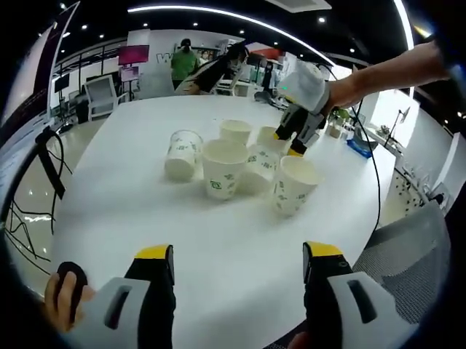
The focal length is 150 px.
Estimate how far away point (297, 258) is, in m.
0.184
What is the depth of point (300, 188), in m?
0.211
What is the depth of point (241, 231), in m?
0.212
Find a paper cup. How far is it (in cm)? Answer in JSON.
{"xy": [223, 156], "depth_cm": 24.5}
